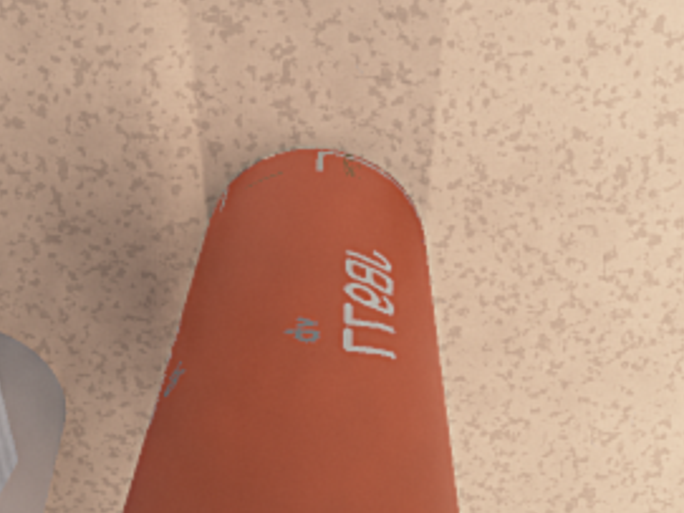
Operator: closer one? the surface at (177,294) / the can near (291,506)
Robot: the can near (291,506)
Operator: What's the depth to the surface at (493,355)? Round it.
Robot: 27 cm
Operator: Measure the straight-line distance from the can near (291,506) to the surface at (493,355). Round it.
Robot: 15 cm
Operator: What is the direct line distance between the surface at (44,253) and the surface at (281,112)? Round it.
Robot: 7 cm
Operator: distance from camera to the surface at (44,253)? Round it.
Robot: 26 cm
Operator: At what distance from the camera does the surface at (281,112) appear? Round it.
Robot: 24 cm
